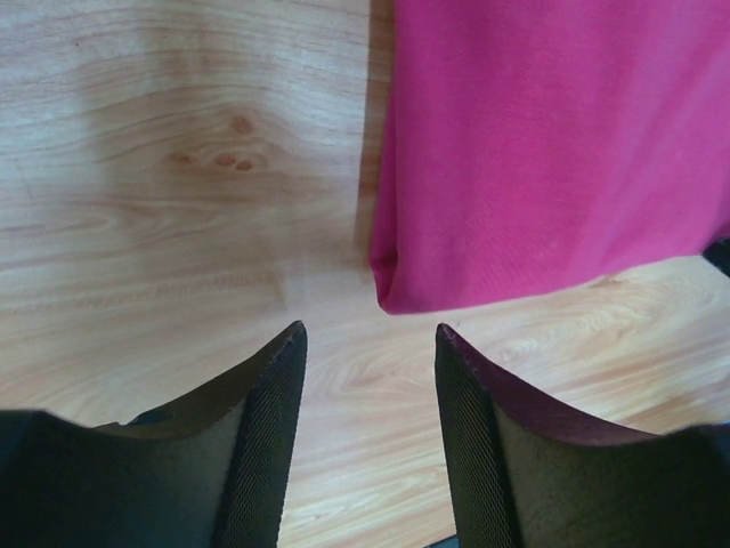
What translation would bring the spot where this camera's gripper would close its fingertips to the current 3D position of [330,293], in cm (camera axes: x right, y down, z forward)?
(-1.4, -1.4, 1.3)

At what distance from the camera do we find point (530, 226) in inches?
5.97

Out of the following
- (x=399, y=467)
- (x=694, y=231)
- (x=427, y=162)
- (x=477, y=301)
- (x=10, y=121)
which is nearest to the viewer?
(x=10, y=121)

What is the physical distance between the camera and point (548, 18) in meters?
0.122

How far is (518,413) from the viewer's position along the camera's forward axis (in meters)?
0.079

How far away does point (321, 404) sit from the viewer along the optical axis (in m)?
0.189

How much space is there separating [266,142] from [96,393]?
0.325 feet

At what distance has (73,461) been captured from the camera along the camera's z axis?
39 mm

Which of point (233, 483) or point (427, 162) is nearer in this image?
point (233, 483)

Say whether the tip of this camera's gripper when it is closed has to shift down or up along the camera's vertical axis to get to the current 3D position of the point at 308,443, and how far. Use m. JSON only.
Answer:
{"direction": "down", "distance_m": 0.054}

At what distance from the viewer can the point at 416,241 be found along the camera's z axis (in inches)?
5.63

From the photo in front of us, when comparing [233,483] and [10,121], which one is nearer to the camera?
[233,483]

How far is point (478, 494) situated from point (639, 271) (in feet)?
0.647

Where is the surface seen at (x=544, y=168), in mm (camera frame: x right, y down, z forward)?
(56, -35, 144)

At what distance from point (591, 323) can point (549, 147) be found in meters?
0.137

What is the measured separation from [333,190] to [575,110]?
8.0 centimetres

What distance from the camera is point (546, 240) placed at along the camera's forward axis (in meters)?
0.155

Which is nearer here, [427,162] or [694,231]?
[427,162]

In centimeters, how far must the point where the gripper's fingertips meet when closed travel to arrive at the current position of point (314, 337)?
2.9

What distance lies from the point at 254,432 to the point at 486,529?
48mm

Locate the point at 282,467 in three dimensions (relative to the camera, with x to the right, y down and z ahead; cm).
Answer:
(-2.3, 4.8, 11.2)

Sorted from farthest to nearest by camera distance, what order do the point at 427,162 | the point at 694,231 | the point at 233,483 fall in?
the point at 694,231 > the point at 427,162 > the point at 233,483

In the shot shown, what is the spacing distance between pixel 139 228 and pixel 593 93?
0.143 metres

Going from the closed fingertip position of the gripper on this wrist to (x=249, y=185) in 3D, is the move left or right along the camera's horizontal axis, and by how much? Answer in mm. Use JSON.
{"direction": "left", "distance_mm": 35}

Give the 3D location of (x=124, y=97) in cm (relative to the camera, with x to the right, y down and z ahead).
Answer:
(-6.1, -4.4, 10.7)

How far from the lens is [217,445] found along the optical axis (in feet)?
0.214

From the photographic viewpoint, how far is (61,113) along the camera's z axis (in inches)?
4.09
